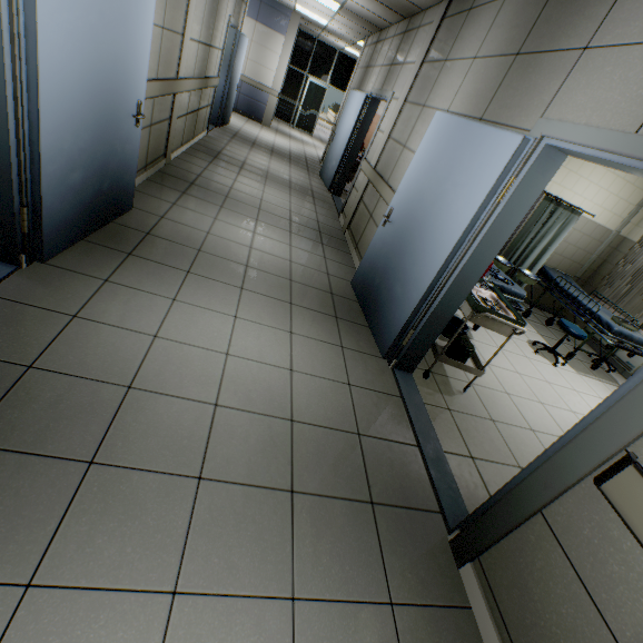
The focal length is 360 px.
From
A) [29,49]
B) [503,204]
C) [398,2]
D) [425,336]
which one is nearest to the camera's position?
[29,49]

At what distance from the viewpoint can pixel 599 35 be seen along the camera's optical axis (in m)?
2.15

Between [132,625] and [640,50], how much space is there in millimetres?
3488

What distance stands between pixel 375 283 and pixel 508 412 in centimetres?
190

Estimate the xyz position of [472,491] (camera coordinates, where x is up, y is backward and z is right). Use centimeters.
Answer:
(-121, -247, 107)

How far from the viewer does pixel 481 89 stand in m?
3.28

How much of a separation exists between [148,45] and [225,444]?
3291 millimetres

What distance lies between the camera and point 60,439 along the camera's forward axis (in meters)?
1.71

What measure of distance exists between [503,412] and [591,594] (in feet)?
7.51

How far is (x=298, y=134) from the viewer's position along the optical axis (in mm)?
14999

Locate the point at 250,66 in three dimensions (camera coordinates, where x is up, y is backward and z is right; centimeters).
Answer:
(834, -1196, -230)

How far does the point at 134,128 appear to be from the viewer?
3.28 metres

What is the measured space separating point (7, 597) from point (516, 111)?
3.88 meters

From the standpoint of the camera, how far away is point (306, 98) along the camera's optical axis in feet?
49.6

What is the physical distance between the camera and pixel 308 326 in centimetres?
338

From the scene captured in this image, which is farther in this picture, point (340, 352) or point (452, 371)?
point (452, 371)

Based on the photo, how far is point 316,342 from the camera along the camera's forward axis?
3.22m

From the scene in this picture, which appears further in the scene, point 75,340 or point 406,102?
point 406,102

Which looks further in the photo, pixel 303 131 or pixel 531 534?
pixel 303 131

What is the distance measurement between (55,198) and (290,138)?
1201 cm

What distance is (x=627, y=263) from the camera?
6.40m

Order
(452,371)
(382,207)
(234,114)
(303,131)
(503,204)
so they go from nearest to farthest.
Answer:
(503,204)
(452,371)
(382,207)
(234,114)
(303,131)

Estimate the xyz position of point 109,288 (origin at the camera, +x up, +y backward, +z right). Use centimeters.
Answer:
(24, -273, -160)
